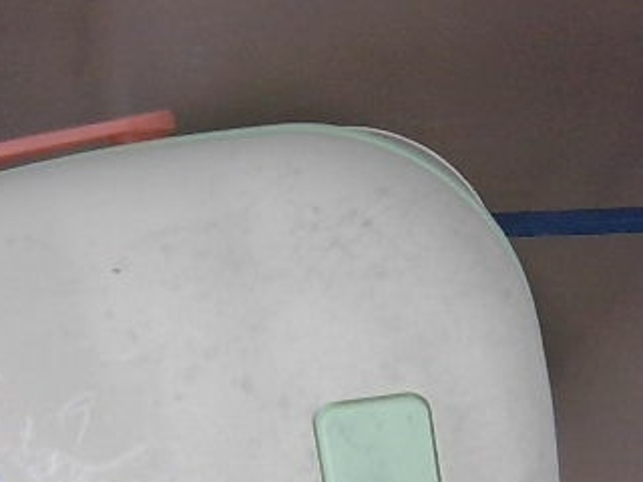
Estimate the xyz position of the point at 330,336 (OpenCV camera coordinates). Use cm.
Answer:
(0.2, 2.1, 20.0)

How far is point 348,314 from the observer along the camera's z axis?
199 mm

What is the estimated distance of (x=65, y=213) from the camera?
209 millimetres

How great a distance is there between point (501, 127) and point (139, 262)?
20.2cm

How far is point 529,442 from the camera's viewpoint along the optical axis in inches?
8.06

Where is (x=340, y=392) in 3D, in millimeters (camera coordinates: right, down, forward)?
(4, 33, 201)

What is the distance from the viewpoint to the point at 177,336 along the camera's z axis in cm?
20.4

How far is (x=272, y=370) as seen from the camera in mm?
202

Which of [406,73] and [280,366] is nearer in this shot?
[280,366]

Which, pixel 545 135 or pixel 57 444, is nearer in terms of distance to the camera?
pixel 57 444

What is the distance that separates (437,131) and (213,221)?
0.186 meters

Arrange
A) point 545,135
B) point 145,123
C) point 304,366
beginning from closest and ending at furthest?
point 304,366
point 145,123
point 545,135

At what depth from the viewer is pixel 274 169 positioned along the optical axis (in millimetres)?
204

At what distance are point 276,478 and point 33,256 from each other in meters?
0.074

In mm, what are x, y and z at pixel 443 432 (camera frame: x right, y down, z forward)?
(27, 42, 201)

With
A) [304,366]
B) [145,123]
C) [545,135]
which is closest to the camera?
[304,366]

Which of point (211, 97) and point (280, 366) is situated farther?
point (211, 97)

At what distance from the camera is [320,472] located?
8.00 inches

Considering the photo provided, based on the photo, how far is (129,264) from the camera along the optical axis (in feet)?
0.672

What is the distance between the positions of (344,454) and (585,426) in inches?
8.20

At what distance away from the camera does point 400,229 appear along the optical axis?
0.654 ft

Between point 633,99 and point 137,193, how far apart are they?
0.734 feet

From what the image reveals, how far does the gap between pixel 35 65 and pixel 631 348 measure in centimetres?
26.9
